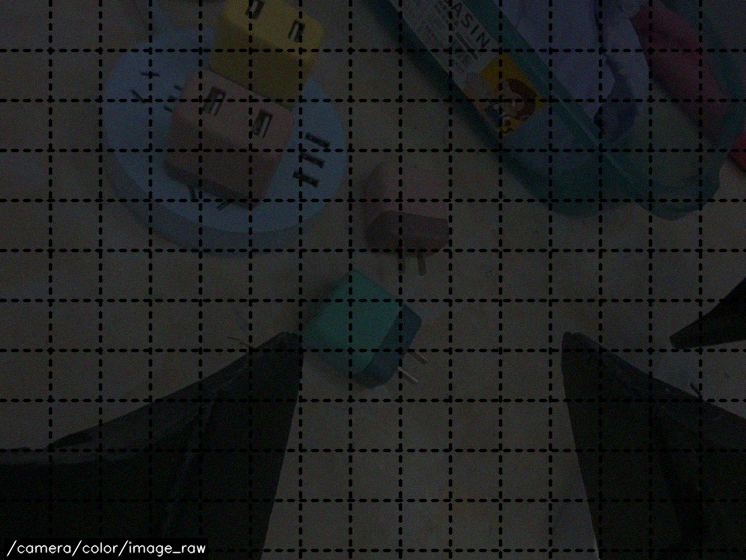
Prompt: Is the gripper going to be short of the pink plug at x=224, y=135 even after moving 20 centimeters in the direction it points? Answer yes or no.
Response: no

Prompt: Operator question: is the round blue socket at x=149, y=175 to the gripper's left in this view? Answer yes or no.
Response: yes

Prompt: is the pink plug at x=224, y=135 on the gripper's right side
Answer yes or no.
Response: no

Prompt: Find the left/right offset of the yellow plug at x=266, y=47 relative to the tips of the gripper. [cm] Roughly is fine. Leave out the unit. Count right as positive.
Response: -7

